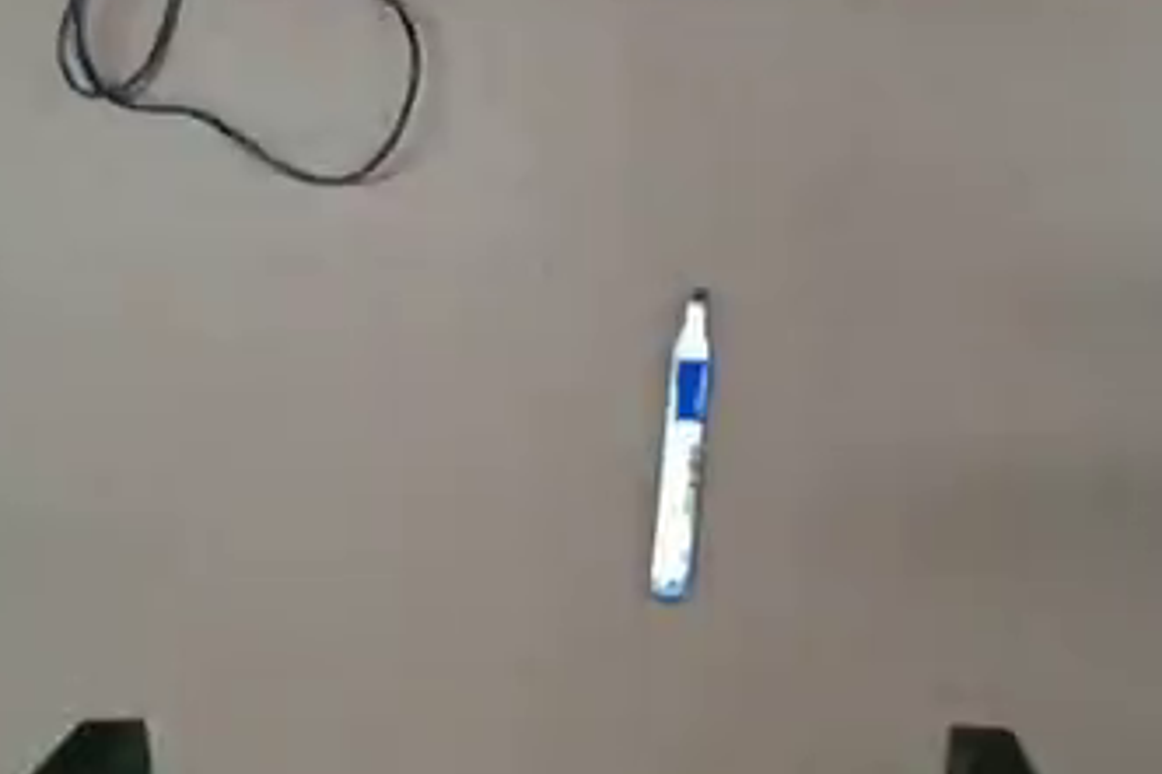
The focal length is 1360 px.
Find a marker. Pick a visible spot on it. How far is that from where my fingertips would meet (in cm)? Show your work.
Where the fingertips would meet: pixel (557, 747), depth ≈ 15.6 cm
Marker: pixel (684, 453), depth ≈ 58.9 cm
Forward = object depth - fingertip depth = 58.9 - 15.6 = 43.3 cm
Right of the fingertips ≈ 3.2 cm
Down from the fingertips ≈ 1.3 cm
Straight-line distance = √(forward² + right² + down²) = √(43.3² + 3.2² + 1.3²) = 43.4 cm
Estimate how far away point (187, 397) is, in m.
0.615
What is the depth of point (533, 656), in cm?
60.9
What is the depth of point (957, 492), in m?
0.593
